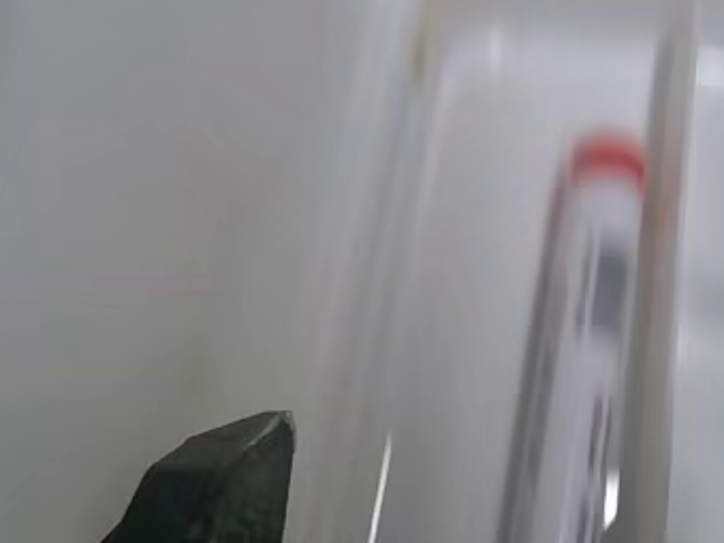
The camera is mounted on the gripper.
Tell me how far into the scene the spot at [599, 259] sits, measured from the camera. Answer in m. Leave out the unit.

0.151

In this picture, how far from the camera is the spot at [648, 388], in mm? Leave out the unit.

140

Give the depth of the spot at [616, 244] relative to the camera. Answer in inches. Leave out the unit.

6.0

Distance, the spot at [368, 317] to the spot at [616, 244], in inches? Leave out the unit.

1.8

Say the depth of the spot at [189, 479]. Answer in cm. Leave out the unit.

7.8

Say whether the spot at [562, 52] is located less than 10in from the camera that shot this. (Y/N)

Y

